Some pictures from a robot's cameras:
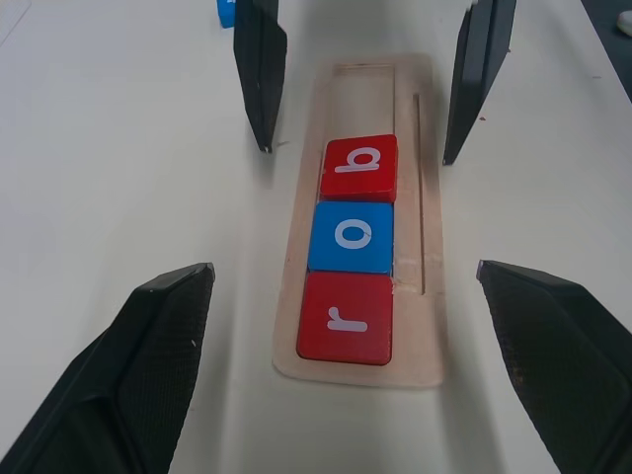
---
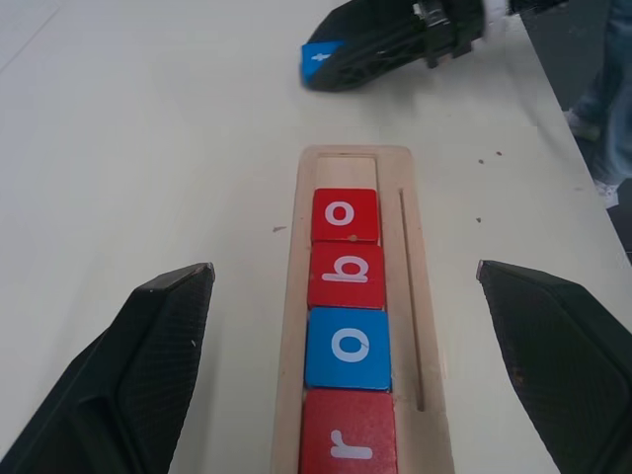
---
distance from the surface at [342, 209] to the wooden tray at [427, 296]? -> 4.9 cm.
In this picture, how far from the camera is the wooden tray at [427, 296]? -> 14.8 cm.
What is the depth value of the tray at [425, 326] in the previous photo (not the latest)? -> 12.0 cm.
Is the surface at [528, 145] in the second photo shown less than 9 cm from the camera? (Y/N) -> N.
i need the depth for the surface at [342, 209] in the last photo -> 16.4 cm.
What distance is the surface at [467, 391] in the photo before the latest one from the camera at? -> 11.5 cm.
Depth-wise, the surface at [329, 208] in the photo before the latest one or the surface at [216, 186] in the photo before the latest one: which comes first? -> The surface at [329, 208] in the photo before the latest one.
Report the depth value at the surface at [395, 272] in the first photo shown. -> 12.9 cm.
